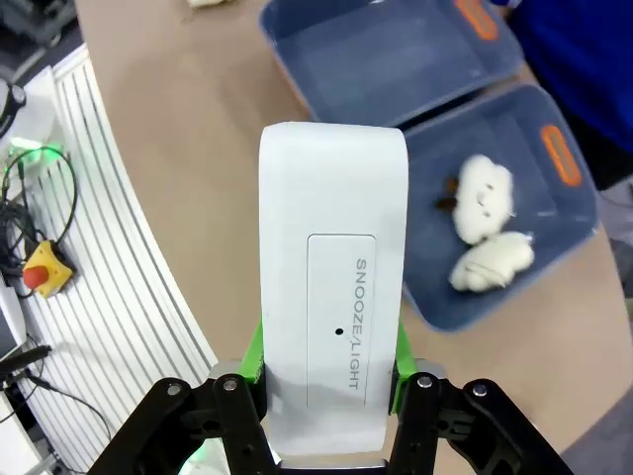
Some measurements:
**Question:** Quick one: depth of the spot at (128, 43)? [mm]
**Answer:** 428 mm

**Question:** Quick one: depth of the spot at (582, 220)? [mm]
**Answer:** 369 mm

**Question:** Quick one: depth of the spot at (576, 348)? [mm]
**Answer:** 433 mm

